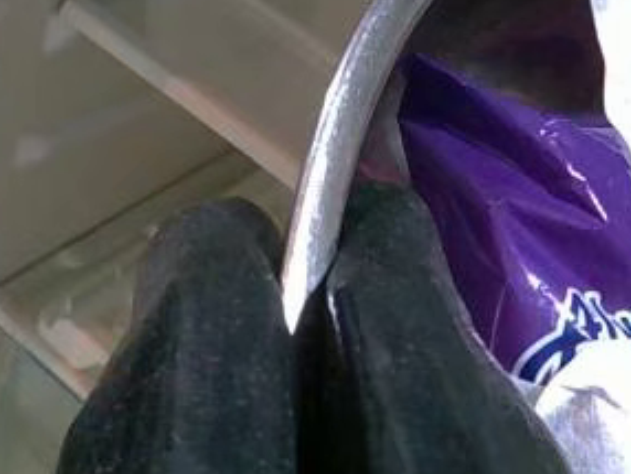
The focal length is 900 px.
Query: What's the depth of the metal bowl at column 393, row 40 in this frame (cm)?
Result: 10.0 cm
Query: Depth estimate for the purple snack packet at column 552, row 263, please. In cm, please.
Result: 12.1 cm
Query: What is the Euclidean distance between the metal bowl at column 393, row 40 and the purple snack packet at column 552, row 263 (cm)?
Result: 4.0 cm
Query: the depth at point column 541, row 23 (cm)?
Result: 14.3 cm
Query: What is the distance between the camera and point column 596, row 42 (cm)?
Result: 14.0 cm
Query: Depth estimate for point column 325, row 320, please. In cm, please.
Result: 7.6 cm
